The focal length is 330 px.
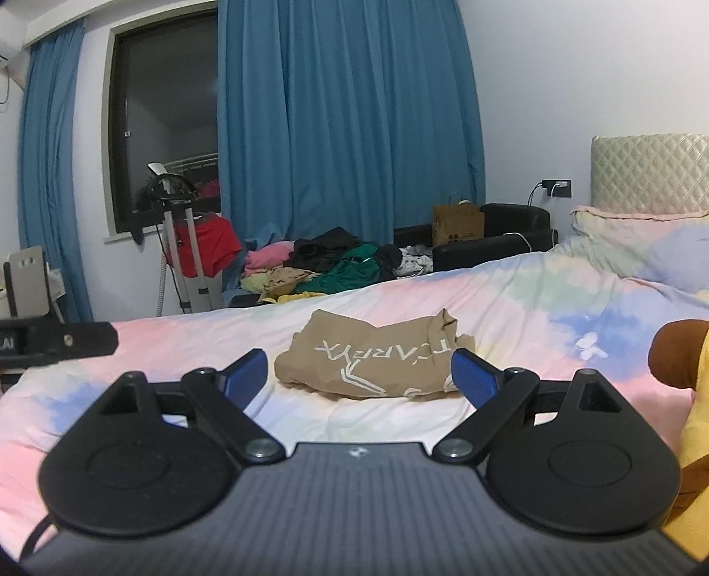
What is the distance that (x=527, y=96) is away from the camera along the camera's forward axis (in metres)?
1.362

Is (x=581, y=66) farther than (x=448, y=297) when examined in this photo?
Yes

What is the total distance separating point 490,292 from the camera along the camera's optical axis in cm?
70.3

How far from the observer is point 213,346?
0.602m

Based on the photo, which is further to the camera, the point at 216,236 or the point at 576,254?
the point at 216,236

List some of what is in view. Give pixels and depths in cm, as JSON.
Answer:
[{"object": "shirt", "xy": [377, 359], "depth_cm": 45.4}]

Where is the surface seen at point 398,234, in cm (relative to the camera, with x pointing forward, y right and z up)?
(184.1, 21.2, 22.6)

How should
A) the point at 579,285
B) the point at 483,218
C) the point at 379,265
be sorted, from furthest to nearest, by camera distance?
the point at 483,218 → the point at 379,265 → the point at 579,285

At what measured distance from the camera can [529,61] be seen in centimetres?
125.6

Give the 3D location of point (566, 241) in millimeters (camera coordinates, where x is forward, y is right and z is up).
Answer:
(957, 702, 112)

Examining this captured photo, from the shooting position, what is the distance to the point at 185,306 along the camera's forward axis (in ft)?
4.018

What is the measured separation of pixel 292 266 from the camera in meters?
1.495

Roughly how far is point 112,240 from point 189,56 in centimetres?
123.9

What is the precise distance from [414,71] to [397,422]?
6.321 ft

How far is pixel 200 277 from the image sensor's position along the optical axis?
4.559 ft

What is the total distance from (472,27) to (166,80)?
77.10 inches

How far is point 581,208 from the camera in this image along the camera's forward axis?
1037 mm

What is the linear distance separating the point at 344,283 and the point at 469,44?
173.4 centimetres
